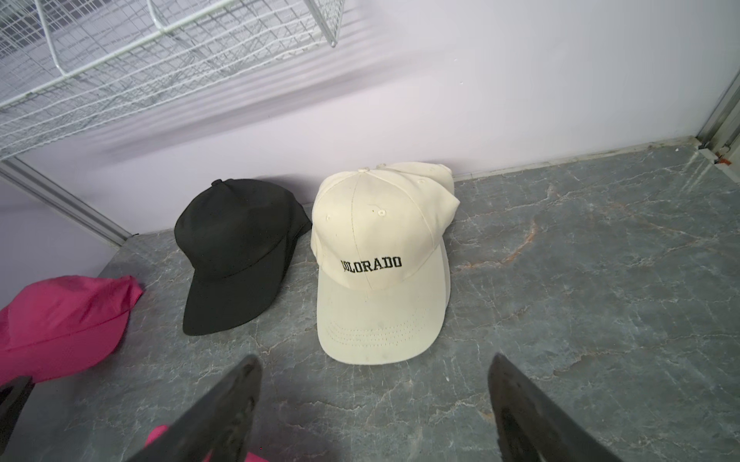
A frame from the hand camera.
In a Cartesian frame with y pointing up over the image, would subtracting the y of the brim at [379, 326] from the y of the black cap at [240, 226] give a positive or negative number?
Answer: positive
If I put my fingers on the left side of the black cap at [240, 226], from the camera's view, are they between the black cap at [240, 226] and the brim?
Answer: no
Which sits closer to the frame's left border: the black cap at [240, 226] or the brim?
Answer: the black cap
